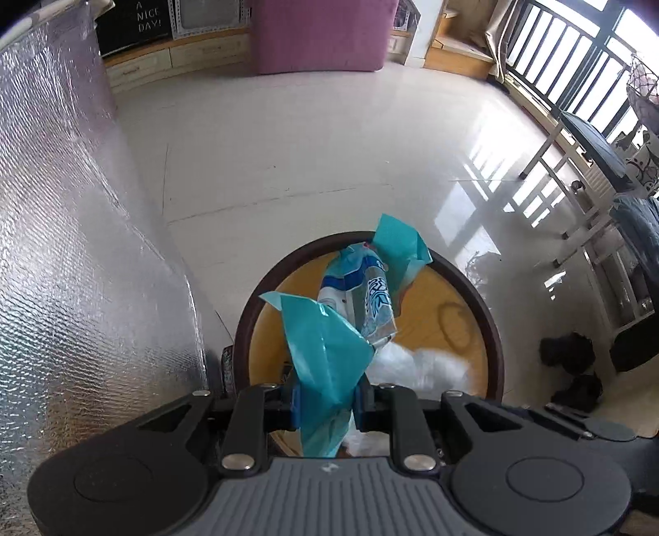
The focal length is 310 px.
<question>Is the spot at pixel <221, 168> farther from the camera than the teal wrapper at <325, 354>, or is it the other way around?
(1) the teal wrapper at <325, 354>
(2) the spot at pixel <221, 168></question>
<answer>2</answer>
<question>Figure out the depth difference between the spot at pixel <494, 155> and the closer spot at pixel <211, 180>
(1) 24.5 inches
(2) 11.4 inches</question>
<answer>2</answer>
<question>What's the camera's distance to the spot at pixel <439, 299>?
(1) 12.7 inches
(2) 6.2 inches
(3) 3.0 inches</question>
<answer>1</answer>
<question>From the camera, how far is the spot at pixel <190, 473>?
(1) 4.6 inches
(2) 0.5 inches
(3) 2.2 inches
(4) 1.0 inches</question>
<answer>3</answer>
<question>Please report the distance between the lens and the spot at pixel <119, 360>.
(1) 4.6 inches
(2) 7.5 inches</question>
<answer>2</answer>
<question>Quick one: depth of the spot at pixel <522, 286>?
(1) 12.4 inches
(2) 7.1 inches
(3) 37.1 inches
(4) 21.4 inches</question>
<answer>3</answer>
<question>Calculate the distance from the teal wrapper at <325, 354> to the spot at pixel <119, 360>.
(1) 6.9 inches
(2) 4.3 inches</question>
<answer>1</answer>
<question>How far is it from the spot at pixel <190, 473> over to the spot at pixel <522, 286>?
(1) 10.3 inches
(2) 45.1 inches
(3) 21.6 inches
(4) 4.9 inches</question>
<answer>2</answer>
